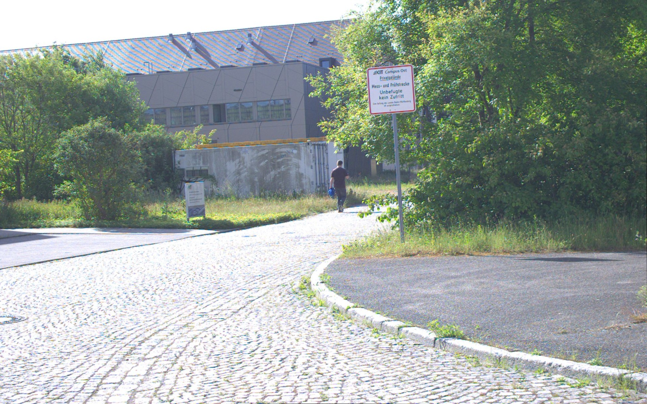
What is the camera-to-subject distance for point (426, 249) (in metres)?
17.8

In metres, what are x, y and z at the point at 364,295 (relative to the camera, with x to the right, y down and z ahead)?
(0.48, 1.07, 12.80)

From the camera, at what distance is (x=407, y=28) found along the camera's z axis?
21183 millimetres

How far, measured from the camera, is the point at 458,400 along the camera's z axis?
292 inches

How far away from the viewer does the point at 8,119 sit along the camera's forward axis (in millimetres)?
54458

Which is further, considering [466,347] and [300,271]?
[300,271]

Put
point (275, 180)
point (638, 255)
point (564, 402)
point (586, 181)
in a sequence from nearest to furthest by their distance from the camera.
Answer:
point (564, 402), point (638, 255), point (586, 181), point (275, 180)

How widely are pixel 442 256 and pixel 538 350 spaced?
28.1ft

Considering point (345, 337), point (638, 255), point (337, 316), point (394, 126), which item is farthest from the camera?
point (394, 126)

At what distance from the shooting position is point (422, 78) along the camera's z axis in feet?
60.0

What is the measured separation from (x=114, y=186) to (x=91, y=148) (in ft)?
4.38

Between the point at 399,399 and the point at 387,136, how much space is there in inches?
532

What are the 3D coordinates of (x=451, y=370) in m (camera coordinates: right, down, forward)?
(0.94, 1.25, 8.39)

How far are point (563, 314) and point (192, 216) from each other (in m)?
25.0

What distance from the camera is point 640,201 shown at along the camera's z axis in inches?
732

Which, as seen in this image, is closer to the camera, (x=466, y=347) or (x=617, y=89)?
(x=466, y=347)

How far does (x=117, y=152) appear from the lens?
33721 mm

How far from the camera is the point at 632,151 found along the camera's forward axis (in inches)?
733

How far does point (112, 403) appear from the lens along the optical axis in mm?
8030

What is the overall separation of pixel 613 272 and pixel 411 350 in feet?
16.7

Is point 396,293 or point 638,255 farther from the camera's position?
point 638,255

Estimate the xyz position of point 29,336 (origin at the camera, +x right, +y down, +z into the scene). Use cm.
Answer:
(-287, 135, 1133)

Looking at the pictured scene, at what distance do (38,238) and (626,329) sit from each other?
21.5 metres
